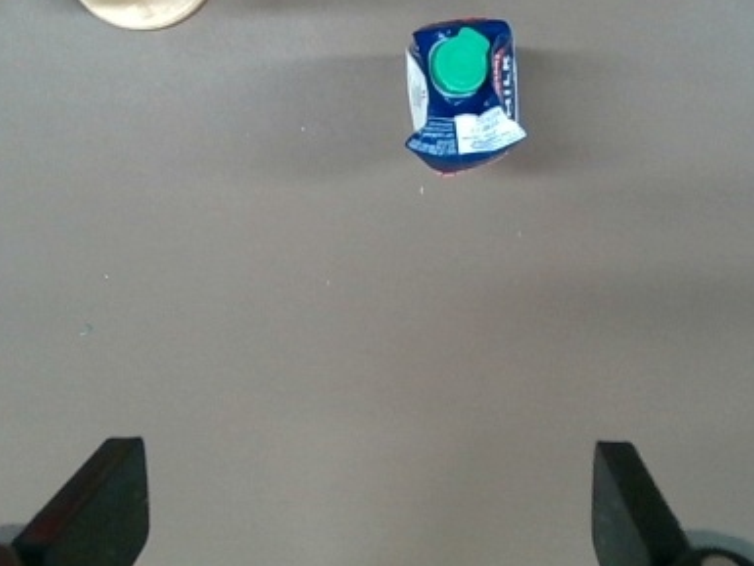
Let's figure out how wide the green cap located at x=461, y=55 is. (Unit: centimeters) 3.2 cm
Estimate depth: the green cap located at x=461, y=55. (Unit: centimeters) 40.9 cm
